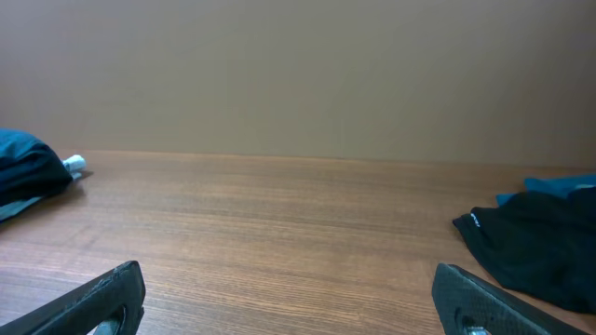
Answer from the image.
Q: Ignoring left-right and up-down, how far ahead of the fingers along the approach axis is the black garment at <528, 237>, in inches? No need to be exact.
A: 8
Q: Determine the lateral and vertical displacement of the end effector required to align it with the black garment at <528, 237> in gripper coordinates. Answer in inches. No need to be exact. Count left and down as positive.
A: (-11, 6)
